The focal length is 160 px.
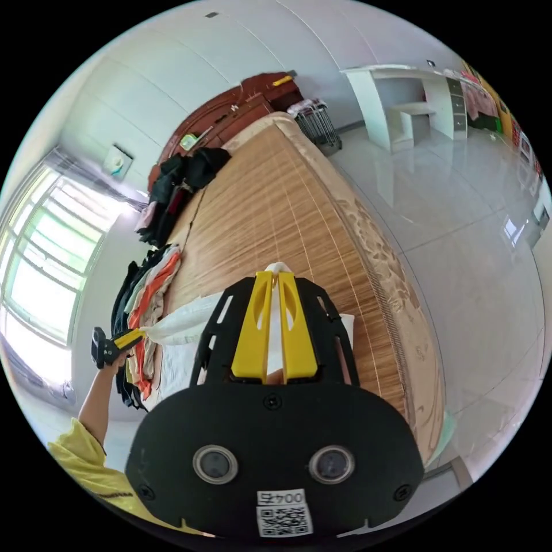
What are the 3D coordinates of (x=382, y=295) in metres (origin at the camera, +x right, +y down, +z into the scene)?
(0.173, 0.028, 0.230)

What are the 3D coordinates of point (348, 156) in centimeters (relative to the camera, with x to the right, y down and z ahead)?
(69.3, -118.7, 119.5)

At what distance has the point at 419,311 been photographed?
0.732 ft

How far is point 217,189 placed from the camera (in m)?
0.92

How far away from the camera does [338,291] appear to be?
0.27 meters

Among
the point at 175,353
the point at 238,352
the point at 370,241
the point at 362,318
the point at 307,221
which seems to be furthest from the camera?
the point at 175,353

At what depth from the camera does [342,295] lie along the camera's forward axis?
0.878ft

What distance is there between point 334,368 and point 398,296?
0.24m

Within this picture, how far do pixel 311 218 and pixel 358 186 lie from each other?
3.373 feet

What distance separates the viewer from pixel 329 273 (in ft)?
0.98

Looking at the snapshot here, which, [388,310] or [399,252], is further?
[399,252]

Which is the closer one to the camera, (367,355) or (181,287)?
(367,355)

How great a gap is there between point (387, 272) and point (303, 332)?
256mm

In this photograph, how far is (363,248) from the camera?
0.28 m

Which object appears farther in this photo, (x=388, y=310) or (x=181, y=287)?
(x=181, y=287)

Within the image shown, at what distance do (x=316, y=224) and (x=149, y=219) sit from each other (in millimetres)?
1436

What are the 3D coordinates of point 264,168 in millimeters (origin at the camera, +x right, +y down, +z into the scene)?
(-60, -523, 655)

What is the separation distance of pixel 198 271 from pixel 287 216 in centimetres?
41.0

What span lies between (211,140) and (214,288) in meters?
1.73

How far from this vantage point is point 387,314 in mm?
214

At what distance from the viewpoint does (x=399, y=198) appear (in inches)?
32.23

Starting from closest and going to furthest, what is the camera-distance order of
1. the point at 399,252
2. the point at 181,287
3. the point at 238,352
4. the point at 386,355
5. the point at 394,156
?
the point at 238,352, the point at 386,355, the point at 181,287, the point at 399,252, the point at 394,156

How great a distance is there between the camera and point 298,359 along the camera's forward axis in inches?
2.50
